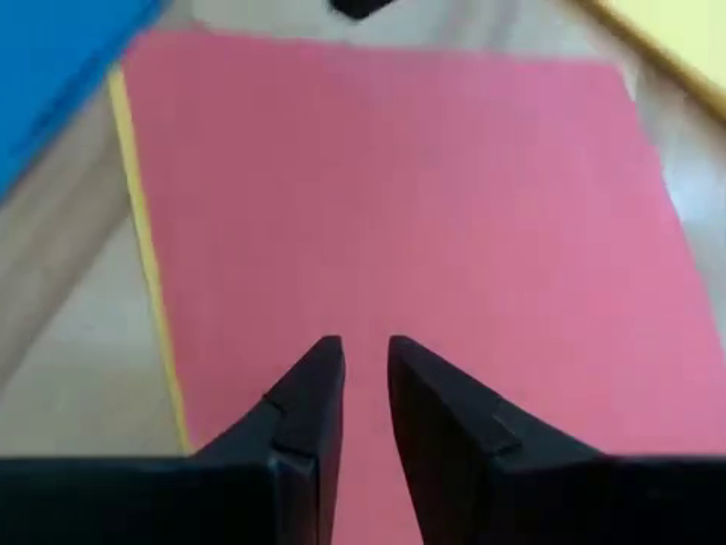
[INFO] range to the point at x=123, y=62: 140 millimeters
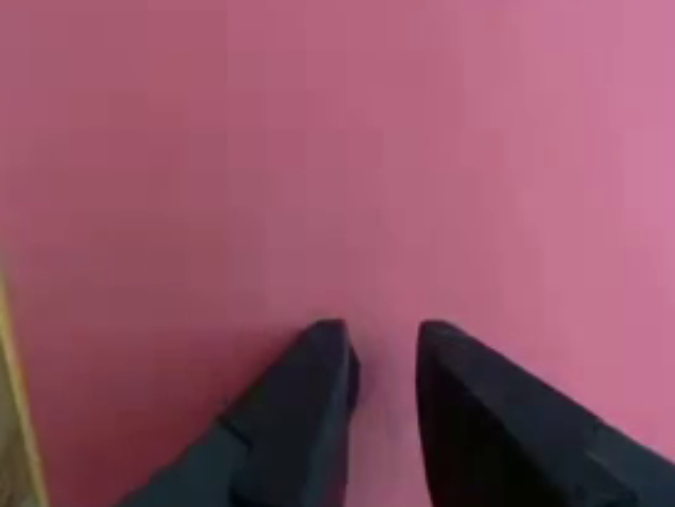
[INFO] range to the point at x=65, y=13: 94 millimeters
